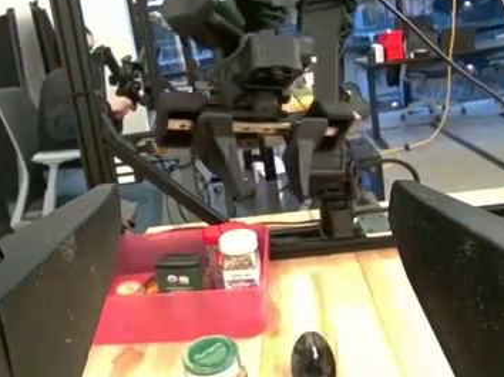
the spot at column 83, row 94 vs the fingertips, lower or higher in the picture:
higher
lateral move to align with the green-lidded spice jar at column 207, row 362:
0.022 m left
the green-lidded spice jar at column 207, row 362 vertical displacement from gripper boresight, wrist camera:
0.231 m down
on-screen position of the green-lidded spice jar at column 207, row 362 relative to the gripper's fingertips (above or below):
below
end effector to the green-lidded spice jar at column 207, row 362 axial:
0.169 m
